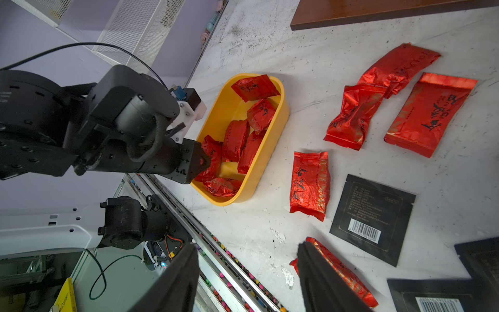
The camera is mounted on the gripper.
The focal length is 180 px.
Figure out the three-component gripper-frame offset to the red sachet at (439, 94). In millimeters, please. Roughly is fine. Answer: 254 mm to the right, 48 mm up and 178 mm forward from the fingertips.
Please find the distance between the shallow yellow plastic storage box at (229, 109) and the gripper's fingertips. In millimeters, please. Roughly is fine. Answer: roughly 355 mm
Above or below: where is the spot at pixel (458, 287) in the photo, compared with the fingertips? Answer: In the photo, the spot at pixel (458, 287) is below the fingertips.
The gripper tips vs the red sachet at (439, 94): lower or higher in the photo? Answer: In the photo, the gripper tips appear lower than the red sachet at (439, 94).
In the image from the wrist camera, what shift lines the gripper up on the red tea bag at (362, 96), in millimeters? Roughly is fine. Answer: Correction is 174 mm to the right and 40 mm up.
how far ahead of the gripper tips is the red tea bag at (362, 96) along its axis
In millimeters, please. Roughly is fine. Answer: Around 210 mm to go.
